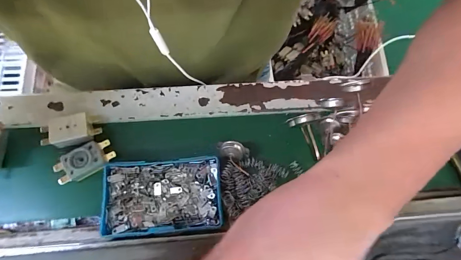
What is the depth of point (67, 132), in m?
0.288
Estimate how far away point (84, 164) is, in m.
0.281
